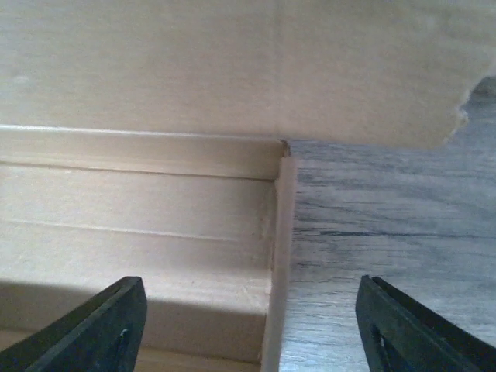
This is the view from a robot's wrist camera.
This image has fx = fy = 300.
Operator: On which side, left or right, of the fingers is the box near column 147, row 111?
Robot: Left
Operator: How far should I advance the hand so its fingertips are level with the box near column 147, row 111? [cm]
Robot: ~2.5 cm
Operator: Work out whether, in its camera frame, the gripper shifts up or down to point straight at the box near column 147, row 111.
Robot: Up
